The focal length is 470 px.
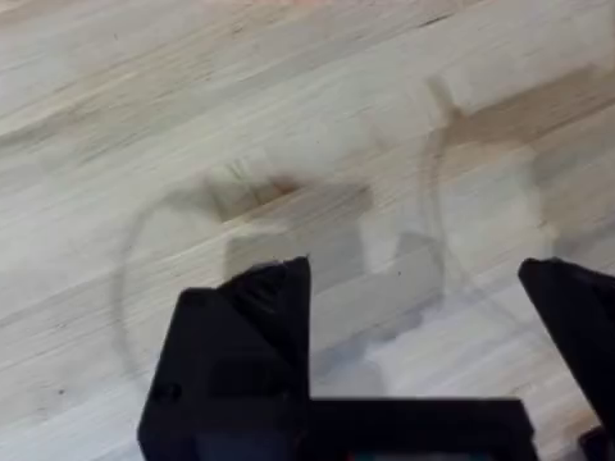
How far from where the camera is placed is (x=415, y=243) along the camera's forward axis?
421 mm

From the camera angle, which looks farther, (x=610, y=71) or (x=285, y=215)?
(x=610, y=71)

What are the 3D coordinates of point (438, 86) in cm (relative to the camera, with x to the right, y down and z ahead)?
(11.9, -13.1, 42.4)

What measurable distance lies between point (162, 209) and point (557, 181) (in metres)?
0.361

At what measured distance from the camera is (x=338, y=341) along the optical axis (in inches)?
16.30

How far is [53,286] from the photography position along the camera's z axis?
39.0 centimetres

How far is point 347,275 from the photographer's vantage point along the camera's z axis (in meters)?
0.415

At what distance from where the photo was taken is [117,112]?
39.7cm

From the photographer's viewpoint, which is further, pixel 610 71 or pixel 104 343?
pixel 610 71

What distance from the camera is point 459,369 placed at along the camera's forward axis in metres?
0.425

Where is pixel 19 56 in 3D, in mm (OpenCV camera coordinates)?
(-238, -144, 389)

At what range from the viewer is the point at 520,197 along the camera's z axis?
17.00 inches

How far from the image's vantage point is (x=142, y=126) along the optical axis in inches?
15.69

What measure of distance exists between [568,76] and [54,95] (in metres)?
0.459

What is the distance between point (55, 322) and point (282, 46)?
0.997 feet

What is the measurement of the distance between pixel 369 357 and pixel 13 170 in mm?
342

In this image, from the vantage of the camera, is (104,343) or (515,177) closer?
(104,343)

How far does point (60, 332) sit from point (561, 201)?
1.511 ft

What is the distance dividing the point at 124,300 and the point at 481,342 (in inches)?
12.55

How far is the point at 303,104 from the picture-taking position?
41.2 cm

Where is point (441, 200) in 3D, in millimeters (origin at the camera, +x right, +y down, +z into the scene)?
(122, -27, 424)
